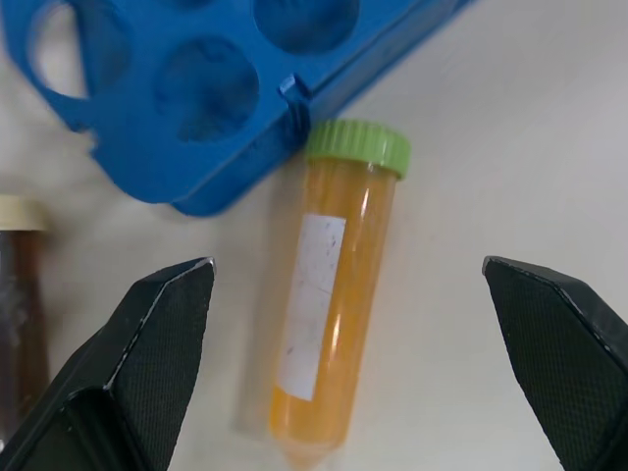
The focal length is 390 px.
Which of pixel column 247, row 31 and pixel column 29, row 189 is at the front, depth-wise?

Pixel column 247, row 31.

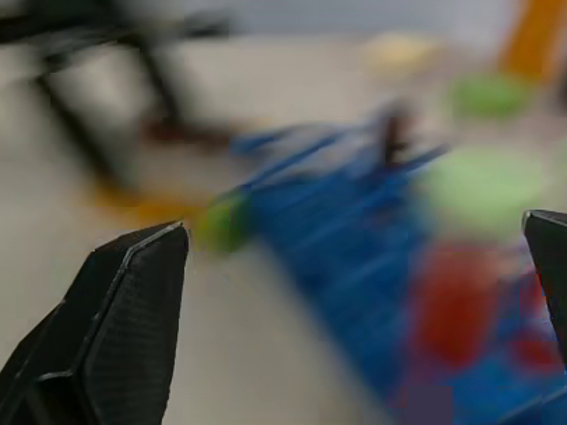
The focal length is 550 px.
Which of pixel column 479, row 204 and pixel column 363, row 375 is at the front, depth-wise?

Pixel column 479, row 204.

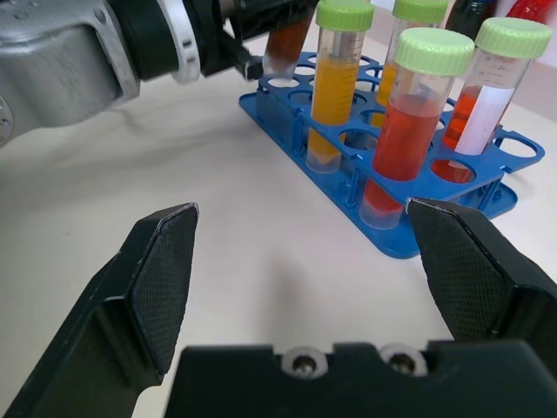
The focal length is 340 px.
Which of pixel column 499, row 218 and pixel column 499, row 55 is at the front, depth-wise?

Pixel column 499, row 55.

